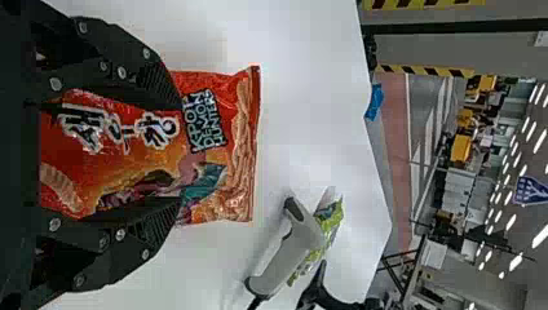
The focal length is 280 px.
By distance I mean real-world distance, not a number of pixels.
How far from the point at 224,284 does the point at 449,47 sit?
2.451 meters

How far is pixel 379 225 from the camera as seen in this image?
4.237 ft

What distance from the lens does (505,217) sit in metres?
6.365

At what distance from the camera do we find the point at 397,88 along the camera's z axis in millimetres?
3201

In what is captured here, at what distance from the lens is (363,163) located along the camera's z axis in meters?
0.911

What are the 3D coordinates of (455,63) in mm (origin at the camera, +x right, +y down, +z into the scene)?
(1436, -713, 2200)

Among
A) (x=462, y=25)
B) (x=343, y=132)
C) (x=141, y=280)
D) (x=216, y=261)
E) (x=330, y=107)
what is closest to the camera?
(x=141, y=280)

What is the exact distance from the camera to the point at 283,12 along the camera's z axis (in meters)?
0.367

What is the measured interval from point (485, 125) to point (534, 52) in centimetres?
593.6

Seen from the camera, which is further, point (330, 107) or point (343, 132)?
point (343, 132)

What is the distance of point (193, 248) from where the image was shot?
0.345 m

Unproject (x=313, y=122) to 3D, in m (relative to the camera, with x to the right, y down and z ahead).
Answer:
(0.069, -0.056, 0.495)

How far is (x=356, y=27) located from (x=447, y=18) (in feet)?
6.486

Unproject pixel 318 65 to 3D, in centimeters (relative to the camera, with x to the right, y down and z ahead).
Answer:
(7.4, -14.7, 46.4)

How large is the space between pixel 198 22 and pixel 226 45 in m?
0.042

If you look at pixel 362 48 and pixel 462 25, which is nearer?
pixel 362 48

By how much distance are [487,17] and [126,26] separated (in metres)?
2.394

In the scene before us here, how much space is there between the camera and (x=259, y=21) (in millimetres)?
337

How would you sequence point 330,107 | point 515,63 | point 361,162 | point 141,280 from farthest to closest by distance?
1. point 515,63
2. point 361,162
3. point 330,107
4. point 141,280

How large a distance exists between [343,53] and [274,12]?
8.22 inches

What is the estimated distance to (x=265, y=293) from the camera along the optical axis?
0.426 m

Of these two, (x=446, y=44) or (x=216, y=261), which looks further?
(x=446, y=44)

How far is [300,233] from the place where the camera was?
17.76 inches
